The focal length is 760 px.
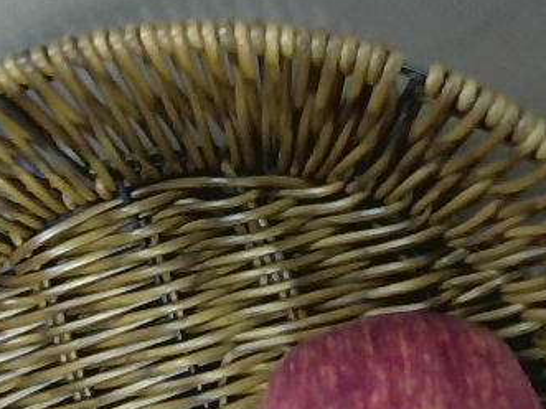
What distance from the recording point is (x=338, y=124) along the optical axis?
0.559 ft

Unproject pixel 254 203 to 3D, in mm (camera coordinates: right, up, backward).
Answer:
(-4, 0, -183)

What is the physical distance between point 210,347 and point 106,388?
3.0cm

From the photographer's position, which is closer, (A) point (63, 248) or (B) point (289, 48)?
(B) point (289, 48)

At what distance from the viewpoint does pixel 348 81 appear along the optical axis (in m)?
0.16

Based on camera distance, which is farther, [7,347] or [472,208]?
[7,347]

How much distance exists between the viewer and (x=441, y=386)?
0.499ft

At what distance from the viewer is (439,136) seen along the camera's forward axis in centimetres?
17.0

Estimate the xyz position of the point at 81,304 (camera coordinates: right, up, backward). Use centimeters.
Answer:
(-4.8, -2.5, -19.4)

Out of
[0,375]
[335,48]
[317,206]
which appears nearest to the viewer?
[335,48]

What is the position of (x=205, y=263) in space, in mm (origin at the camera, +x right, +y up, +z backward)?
(-17, -14, -189)

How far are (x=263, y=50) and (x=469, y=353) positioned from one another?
3.06 inches

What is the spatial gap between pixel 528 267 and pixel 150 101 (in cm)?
9.4

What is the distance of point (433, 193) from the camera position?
0.17 meters

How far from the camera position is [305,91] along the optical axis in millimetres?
164

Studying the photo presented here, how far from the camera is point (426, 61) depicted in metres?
0.17

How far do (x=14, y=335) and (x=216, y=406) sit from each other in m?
0.05

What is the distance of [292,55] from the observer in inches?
6.24

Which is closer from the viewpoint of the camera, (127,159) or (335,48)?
(335,48)

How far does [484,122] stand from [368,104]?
0.082 feet

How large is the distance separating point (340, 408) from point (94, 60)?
8.8cm

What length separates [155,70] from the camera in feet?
0.54

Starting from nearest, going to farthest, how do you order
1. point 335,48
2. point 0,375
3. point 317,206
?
point 335,48
point 317,206
point 0,375
